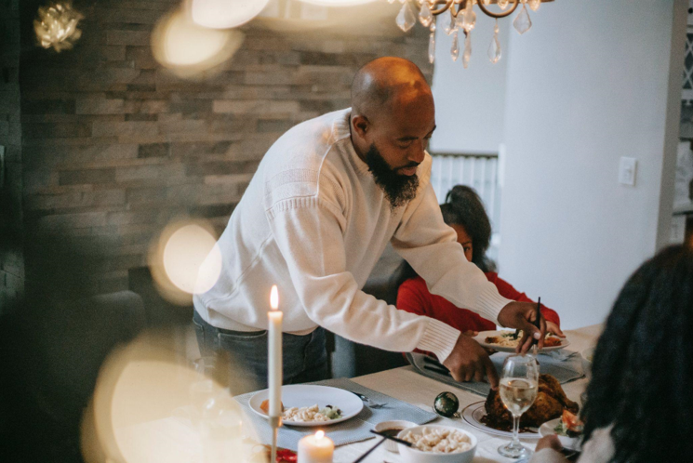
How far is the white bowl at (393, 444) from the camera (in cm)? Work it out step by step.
Endpoints: (374, 425), (417, 425)
True size ≈ 8.5 cm
Size in the image = 417 − 374 = 43 px
Focal length ≈ 690 px
Distance = focal length × true size / size in the image = 690 × 8.5 / 43 = 136.4 cm
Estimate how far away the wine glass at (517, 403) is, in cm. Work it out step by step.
Endpoints: (520, 355), (514, 458)
True size ≈ 19.9 cm
Size in the image = √((520 − 514)² + (458 − 355)²) = 103 px
Distance = focal length × true size / size in the image = 690 × 19.9 / 103 = 133.3 cm
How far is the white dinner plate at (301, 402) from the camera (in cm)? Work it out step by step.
Endpoints: (248, 405), (364, 405)
True size ≈ 26.1 cm
Size in the image = 364 − 248 = 116 px
Distance = focal length × true size / size in the image = 690 × 26.1 / 116 = 155.2 cm
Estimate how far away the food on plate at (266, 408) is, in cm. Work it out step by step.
Endpoints: (259, 407), (283, 405)
True size ≈ 5.1 cm
Size in the image = √((283 − 259)² + (407 − 405)²) = 24 px
Distance = focal length × true size / size in the image = 690 × 5.1 / 24 = 146.6 cm
